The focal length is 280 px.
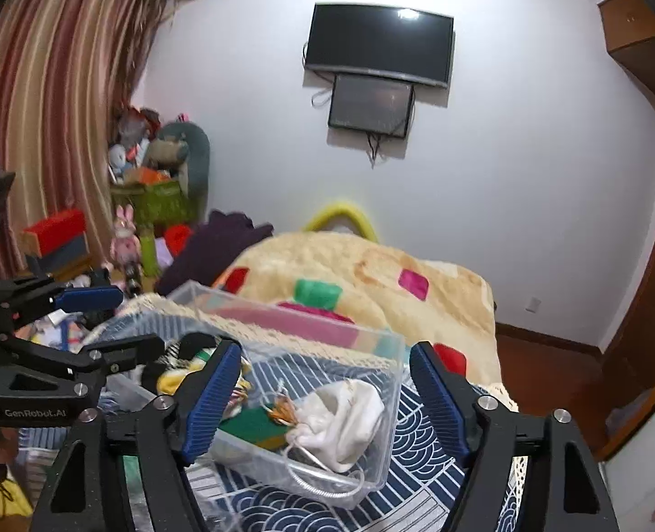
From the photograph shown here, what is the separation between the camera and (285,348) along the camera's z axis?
1.089ft

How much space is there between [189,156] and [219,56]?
0.690 m

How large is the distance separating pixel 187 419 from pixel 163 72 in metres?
2.265

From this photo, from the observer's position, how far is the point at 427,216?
140.8cm

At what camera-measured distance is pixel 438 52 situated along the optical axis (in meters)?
0.989

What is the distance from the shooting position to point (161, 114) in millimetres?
1532

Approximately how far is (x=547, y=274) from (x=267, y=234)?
157.6 centimetres

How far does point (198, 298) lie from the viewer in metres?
0.318

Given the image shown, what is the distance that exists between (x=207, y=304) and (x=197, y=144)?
152.0 cm

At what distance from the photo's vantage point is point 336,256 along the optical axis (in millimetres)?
734

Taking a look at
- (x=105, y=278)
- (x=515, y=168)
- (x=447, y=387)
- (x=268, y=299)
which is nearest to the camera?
(x=447, y=387)

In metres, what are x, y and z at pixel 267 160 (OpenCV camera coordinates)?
(-0.341, -0.606, 1.513)

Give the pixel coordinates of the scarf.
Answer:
(173, 381)

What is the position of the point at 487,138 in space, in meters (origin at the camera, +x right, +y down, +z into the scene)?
(0.810, -0.650, 1.154)

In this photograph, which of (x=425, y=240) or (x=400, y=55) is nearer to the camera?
(x=400, y=55)

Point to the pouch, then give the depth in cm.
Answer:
[349, 421], 18.1 cm

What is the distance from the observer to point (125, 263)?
0.882 metres

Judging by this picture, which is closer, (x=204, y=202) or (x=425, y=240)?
(x=425, y=240)

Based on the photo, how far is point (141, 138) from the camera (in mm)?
1416
